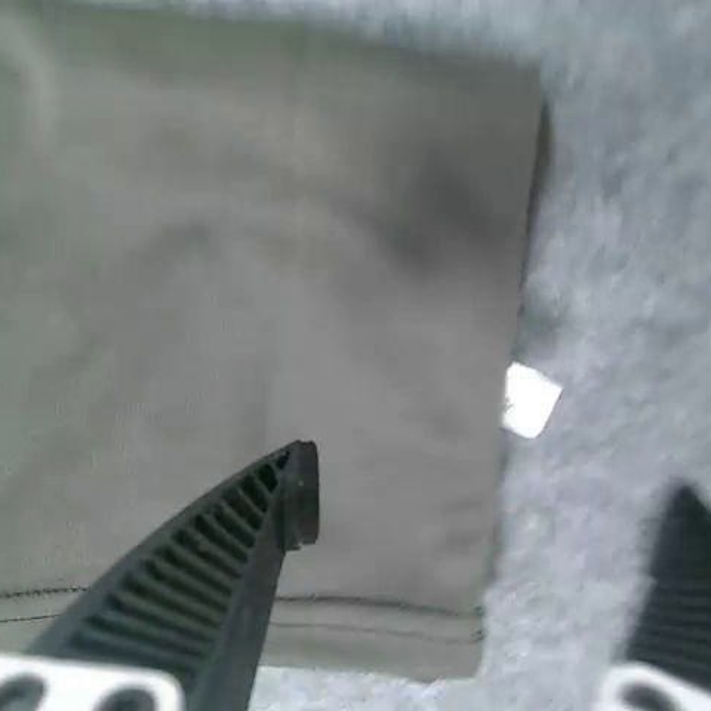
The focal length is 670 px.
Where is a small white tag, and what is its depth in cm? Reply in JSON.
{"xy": [531, 402], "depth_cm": 18.5}
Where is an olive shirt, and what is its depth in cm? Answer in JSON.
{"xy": [205, 296], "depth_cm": 18.8}
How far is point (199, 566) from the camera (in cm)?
9.6
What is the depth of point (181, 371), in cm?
19.4
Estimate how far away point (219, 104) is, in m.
0.175
